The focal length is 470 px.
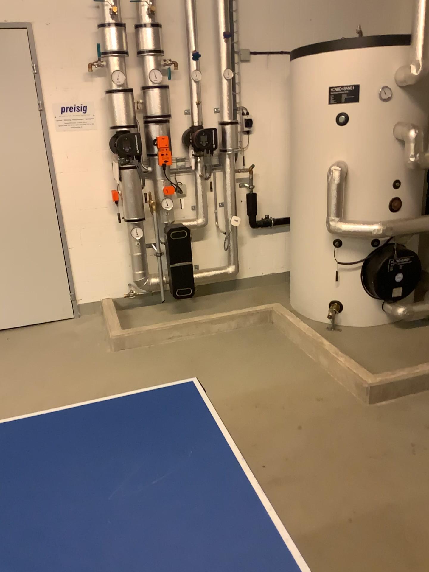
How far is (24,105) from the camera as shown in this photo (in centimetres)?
346

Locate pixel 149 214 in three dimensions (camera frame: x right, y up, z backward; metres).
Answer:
(-0.51, 0.52, -3.82)

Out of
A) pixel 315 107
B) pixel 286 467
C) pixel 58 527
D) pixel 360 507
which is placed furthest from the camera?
pixel 315 107

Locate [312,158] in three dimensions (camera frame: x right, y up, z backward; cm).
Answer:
(71, 86, -337)

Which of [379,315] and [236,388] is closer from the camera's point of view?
[236,388]

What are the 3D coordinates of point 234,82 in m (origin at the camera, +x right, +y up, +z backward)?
(0.17, 1.59, -3.82)

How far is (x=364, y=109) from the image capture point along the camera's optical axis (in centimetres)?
310

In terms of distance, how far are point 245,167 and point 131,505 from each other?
11.3ft

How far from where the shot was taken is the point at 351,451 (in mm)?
2268

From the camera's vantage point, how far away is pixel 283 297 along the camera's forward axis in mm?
4184

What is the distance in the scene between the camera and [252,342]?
342 centimetres

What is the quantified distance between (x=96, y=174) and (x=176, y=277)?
104 centimetres

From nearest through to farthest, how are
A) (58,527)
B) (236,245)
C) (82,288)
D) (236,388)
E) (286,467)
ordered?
(58,527), (286,467), (236,388), (82,288), (236,245)

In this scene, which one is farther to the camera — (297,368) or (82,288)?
(82,288)

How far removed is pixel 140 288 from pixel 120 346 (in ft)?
2.60

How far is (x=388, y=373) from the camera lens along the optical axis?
2688mm

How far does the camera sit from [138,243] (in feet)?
12.9

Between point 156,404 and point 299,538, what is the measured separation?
91 cm

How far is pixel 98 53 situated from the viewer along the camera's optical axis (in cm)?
342

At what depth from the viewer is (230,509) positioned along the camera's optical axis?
1000 millimetres

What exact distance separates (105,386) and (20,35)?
8.23ft

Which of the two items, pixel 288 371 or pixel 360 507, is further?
pixel 288 371

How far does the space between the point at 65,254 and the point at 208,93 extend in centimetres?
173
